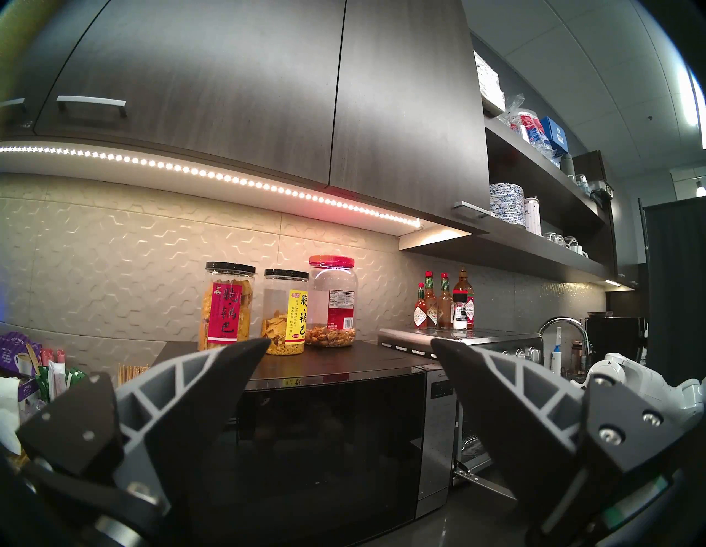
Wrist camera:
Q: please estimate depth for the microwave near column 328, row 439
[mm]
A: 353 mm
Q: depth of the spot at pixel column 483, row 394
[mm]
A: 81 mm
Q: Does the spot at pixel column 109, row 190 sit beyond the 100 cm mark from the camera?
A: nope
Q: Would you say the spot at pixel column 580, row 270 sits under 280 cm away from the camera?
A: yep
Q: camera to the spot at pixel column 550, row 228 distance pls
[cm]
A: 162.3 cm
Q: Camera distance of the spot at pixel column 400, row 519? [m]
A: 0.408 m
